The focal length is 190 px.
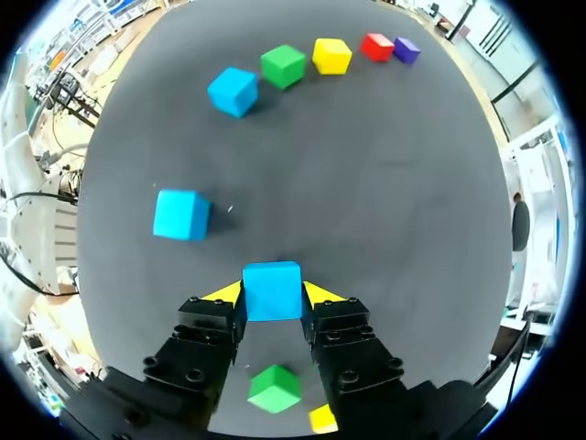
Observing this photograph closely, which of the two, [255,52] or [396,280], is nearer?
[396,280]

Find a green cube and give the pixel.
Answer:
(275, 388)

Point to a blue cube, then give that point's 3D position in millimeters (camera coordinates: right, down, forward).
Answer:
(273,288), at (-4, 40, 99)

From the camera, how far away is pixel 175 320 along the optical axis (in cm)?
13.1

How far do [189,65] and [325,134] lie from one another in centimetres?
18.9

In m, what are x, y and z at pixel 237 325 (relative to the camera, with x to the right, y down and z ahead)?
(-0.020, 0.053, 0.079)

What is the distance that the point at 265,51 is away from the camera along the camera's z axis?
16.6 centimetres

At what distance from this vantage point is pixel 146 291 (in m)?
0.134

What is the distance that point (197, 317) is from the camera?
66 mm

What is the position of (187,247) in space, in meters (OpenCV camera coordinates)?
(-0.074, 0.027, 0.140)

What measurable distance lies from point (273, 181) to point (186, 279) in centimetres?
10.4

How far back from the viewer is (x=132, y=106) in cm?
16.0

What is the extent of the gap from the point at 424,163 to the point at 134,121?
1.038 ft

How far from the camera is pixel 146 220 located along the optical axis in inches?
5.60

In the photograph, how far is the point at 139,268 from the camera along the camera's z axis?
13.7cm

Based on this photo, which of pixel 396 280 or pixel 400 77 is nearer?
pixel 396 280

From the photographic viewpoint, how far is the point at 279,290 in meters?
0.099

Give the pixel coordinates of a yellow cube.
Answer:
(321,420)

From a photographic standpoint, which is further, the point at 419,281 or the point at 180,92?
the point at 180,92

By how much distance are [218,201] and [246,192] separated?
0.92 inches
